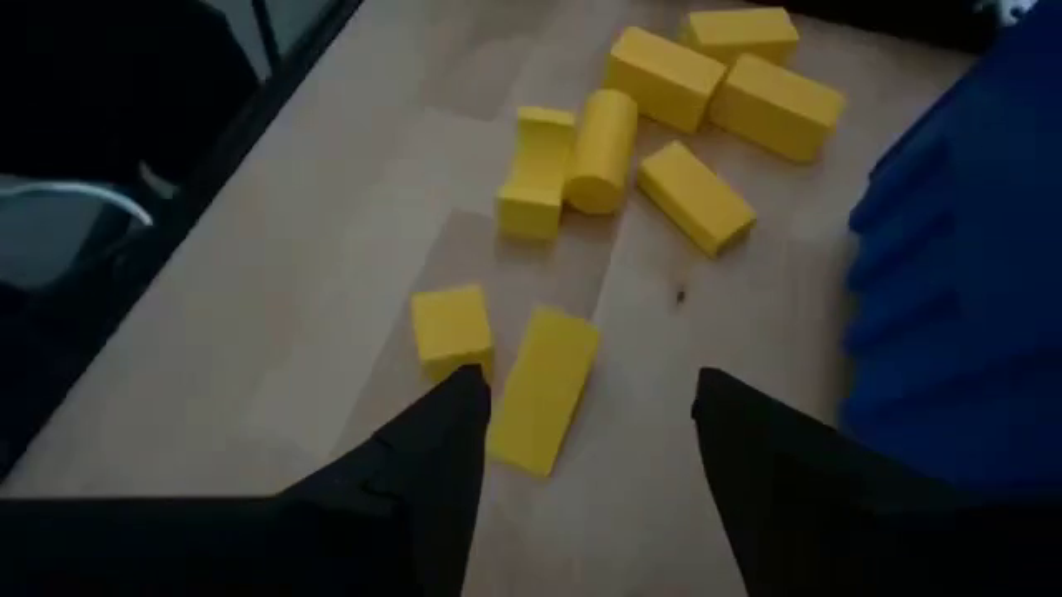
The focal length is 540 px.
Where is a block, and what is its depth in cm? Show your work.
Location: (541, 388)
Endpoints: (515, 466), (571, 315)
Span in pixels = √((571 − 515)² + (466 − 315)²) = 161 px
True span ≈ 6.6 cm
Distance = focal length × true span / span in pixels = 540 × 6.6 / 161 = 22.1 cm
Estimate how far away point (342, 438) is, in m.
0.22
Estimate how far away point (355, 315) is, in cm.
24.9
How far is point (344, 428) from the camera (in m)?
0.23
